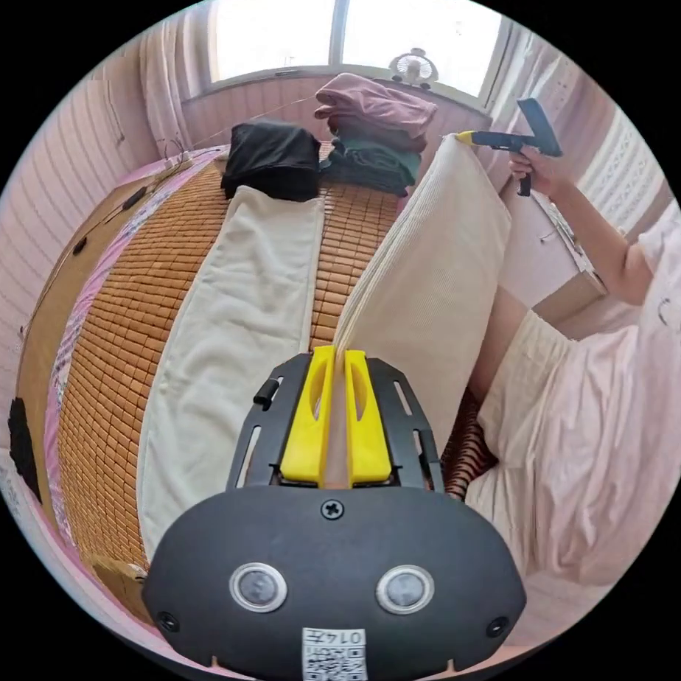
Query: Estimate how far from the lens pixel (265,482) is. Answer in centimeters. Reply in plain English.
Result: From where the picture was taken, pixel (265,482) is about 5.4 centimetres away.
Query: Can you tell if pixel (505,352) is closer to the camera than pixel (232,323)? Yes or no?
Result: yes
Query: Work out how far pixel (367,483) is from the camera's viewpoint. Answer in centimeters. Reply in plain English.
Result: The camera sees pixel (367,483) at a depth of 5.9 centimetres.
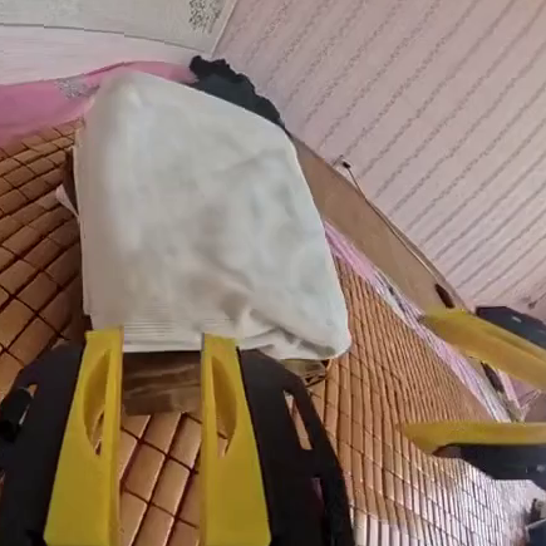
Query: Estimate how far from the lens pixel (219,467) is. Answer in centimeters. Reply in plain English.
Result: From where the picture was taken, pixel (219,467) is about 6.9 centimetres away.
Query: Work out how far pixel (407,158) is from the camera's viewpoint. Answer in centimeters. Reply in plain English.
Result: The camera sees pixel (407,158) at a depth of 179.0 centimetres.
